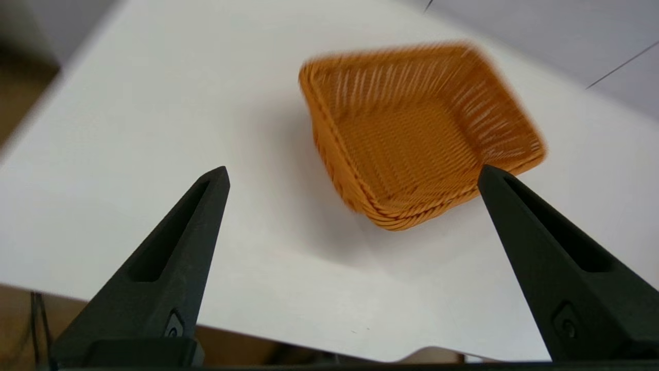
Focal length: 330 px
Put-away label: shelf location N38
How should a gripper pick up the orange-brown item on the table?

Grip it gently by the rim.

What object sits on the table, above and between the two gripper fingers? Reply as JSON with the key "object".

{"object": "basket"}

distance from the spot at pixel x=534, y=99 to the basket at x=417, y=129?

10.9 in

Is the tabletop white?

Yes, it is.

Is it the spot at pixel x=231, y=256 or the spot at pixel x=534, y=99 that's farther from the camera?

The spot at pixel x=534, y=99

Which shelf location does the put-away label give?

The label gives shelf location N38.

